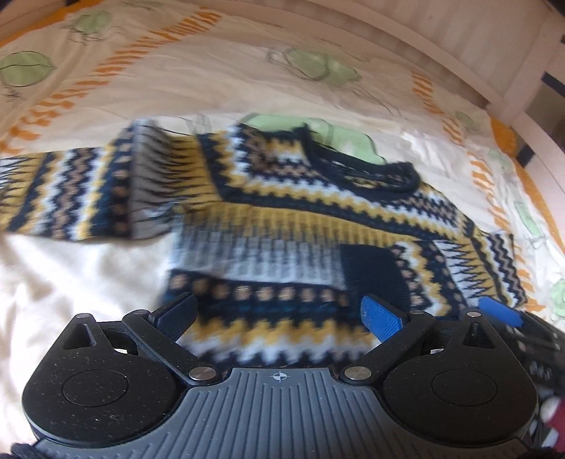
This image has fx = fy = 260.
Question: Need the camera-distance difference: the sweater located at (303, 225) minus pixel (190, 373). (Unit: meters) Reply in plain English.
Answer: Close to 0.195m.

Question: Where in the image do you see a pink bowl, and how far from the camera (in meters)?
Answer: There isn't a pink bowl in this view.

Question: What depth would a depth sensor at the camera report for pixel (410, 373)? (Unit: meters) Reply in plain English.
Answer: It's about 0.057m away.

Question: Guess how far the bedspread located at (176, 81) is from the lens. (Unit: meters) Reply in plain English.
Answer: It's about 0.368m away.

